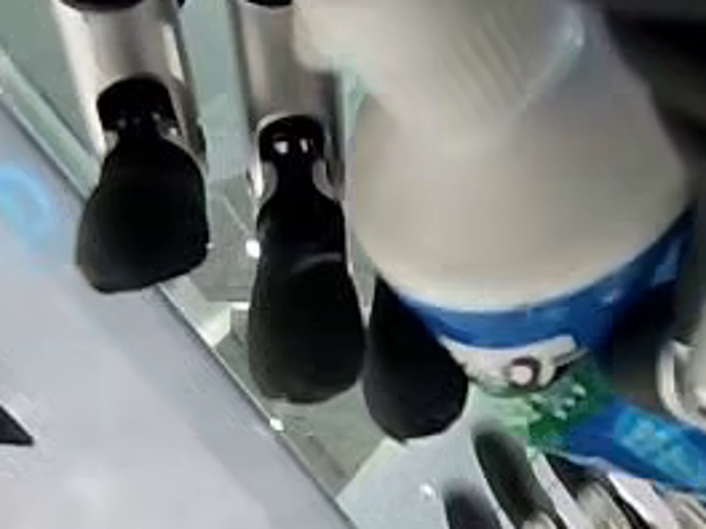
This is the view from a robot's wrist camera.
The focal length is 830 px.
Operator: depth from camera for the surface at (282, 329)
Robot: approx. 12.6 centimeters
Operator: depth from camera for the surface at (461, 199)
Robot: approx. 9.0 centimeters
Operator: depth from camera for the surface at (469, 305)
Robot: approx. 9.9 centimeters
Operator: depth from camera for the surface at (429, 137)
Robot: approx. 8.6 centimeters
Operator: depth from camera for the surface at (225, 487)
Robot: approx. 53.8 centimeters
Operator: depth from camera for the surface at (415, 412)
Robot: approx. 13.0 centimeters
